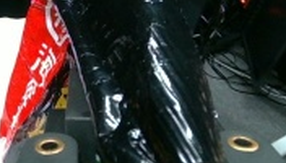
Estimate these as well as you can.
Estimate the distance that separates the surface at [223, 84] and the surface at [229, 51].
0.37 m.
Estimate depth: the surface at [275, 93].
2.03 m.
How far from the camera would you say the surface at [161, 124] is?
0.07 m.
